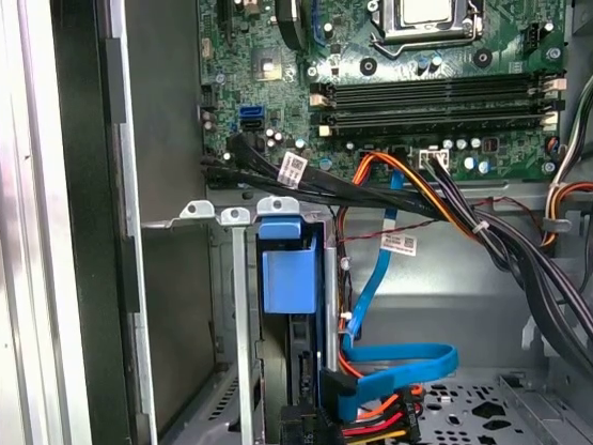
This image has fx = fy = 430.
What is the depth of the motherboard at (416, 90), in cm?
28.7
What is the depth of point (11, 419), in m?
0.399
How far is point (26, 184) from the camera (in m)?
0.365
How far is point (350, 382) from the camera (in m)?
0.152
